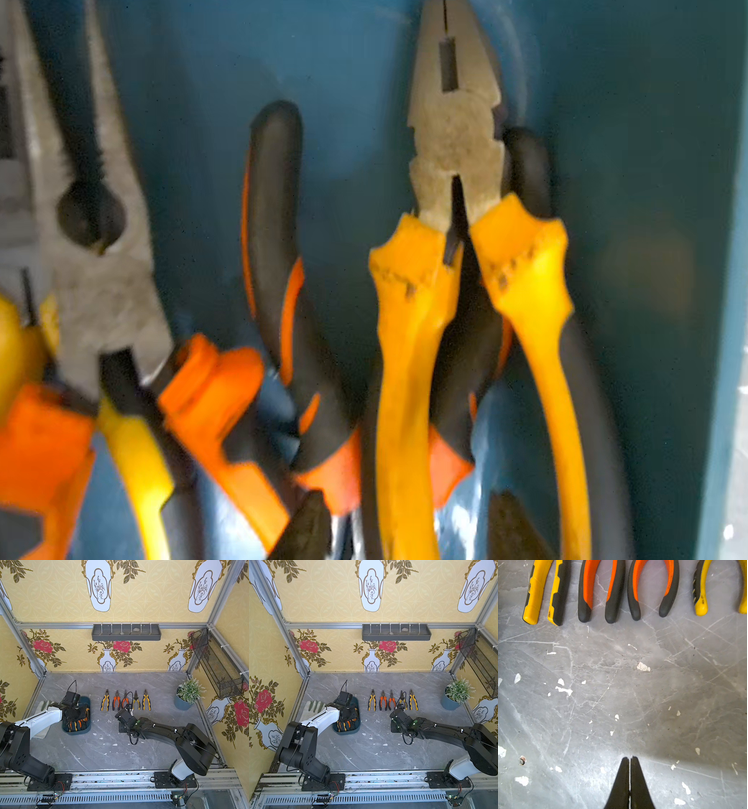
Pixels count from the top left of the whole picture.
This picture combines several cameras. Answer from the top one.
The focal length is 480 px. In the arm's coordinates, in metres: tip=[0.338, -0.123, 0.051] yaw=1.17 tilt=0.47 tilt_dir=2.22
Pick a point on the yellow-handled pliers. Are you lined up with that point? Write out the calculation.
Yellow-handled pliers: pixel (454, 126)
Going straight down, the gripper lands at: (398, 503)
Offset right in the picture ≈ 0.018 m
Offset up in the picture ≈ 0.075 m
Picture right, in the arm's axes = (cos(yaw), sin(yaw)) = (cos(1.17), sin(1.17)) = (0.390, 0.921)
Picture up, in the arm's axes = (-sin(yaw), cos(yaw)) = (-0.921, 0.390)
Move = offset right × picture right + offset up × picture up = 0.018 × (0.390, 0.921) + 0.075 × (-0.921, 0.390) = (-0.062, 0.046) m
Target = tip + move = (0.338, -0.123) + (-0.062, 0.046) = (0.276, -0.077) m
Distance to move = √((-0.062)² + 0.046²) = 0.077 m
Lined up (within 0.02 m)? 0.077 ≥ 0.02, so no
